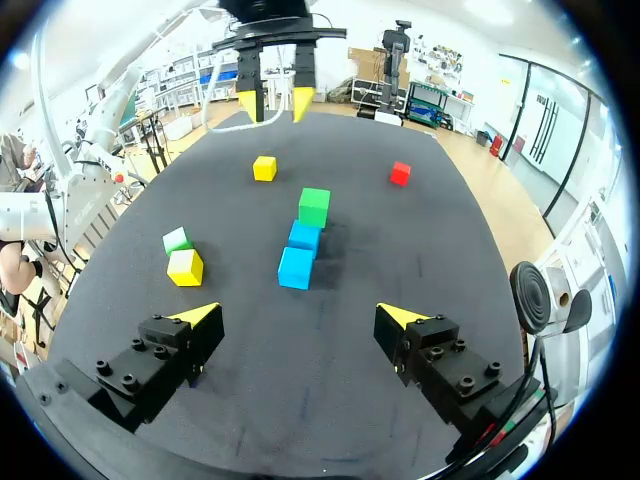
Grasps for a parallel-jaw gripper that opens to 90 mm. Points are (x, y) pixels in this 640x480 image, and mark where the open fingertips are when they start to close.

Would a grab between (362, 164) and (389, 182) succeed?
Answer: No

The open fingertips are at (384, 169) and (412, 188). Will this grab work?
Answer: Yes

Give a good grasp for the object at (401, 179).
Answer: [[387, 172], [412, 183]]

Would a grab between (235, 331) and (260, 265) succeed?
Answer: No

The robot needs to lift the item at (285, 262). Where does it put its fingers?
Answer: [[273, 269], [321, 277]]

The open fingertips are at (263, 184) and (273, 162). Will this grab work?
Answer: Yes

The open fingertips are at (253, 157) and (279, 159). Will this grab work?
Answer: No

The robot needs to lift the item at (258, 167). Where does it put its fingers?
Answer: [[251, 171], [281, 173]]

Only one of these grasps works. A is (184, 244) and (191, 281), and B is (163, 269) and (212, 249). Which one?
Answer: B

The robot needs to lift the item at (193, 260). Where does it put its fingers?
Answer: [[161, 272], [212, 247]]

